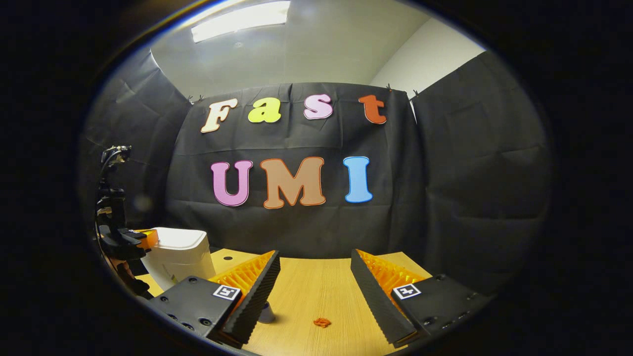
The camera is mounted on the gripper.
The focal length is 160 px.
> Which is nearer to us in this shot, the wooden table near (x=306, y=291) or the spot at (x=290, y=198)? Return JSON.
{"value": "wooden table near (x=306, y=291)"}
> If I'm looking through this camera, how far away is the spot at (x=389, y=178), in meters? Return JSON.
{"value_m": 0.913}
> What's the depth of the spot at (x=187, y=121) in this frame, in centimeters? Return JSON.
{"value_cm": 89.2}
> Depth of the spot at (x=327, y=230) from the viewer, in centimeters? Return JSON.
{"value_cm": 89.6}
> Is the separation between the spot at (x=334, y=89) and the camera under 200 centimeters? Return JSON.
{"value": true}
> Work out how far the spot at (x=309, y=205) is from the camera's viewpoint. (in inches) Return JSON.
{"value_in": 35.9}
